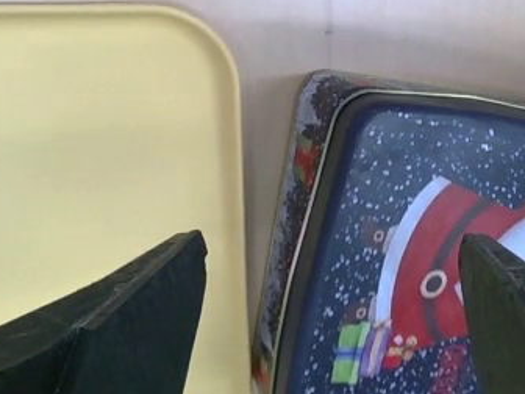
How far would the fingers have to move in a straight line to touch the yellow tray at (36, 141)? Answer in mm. 162 mm
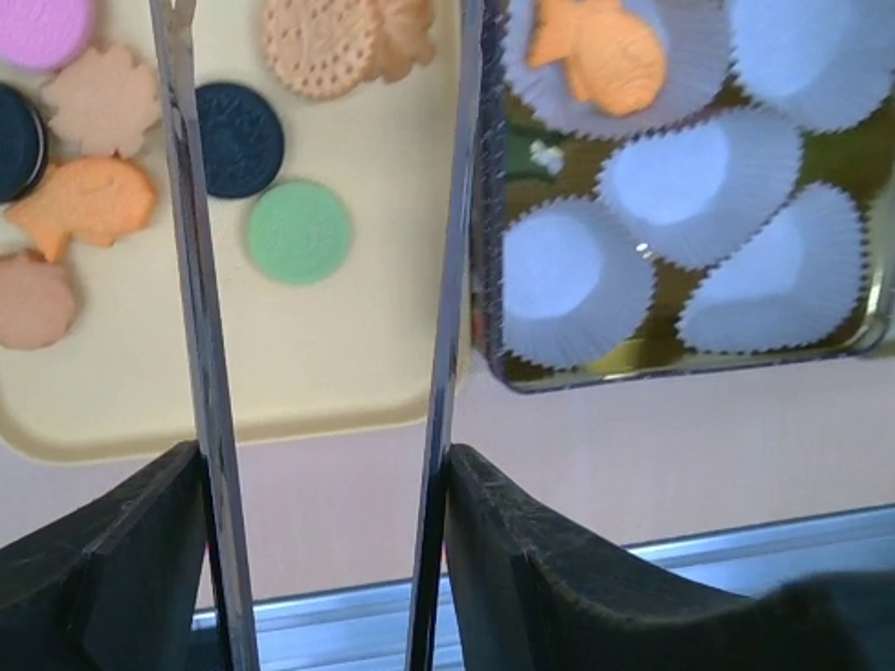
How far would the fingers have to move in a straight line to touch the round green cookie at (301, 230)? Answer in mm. 174 mm
